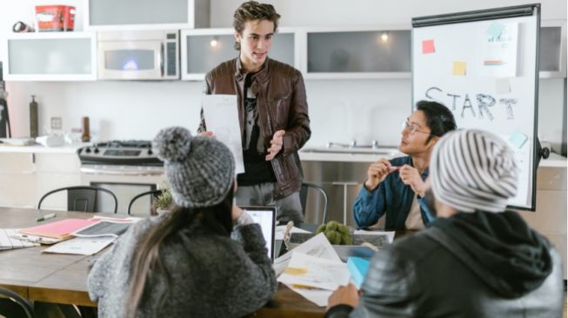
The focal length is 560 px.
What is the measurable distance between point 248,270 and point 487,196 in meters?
0.56

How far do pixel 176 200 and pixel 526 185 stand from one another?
206cm

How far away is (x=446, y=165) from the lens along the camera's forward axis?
114 cm

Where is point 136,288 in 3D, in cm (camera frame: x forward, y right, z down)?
(123, -33, 28)

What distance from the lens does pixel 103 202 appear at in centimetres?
422

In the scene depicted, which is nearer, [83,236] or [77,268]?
[77,268]

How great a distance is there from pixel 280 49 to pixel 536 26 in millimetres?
1950

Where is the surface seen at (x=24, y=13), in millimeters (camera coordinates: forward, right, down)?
(5023, -2322, -1305)

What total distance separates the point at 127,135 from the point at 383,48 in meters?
2.35

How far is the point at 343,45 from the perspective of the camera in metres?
4.10

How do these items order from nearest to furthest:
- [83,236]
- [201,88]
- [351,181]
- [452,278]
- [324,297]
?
[452,278], [324,297], [83,236], [351,181], [201,88]

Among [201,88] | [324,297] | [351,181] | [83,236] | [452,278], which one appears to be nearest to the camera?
[452,278]

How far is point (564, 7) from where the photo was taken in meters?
4.11

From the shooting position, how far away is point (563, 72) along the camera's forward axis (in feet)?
12.5

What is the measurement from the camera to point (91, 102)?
16.4 ft

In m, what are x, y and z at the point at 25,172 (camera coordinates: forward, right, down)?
(4.50, -2.07, 0.11)

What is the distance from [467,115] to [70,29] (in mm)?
3339

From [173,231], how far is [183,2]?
337cm

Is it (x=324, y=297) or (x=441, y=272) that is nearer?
(x=441, y=272)

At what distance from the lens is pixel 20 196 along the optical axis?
4547mm

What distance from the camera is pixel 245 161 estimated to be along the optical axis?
256 cm

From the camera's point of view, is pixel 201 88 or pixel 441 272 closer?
pixel 441 272

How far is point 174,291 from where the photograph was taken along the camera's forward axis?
4.02ft
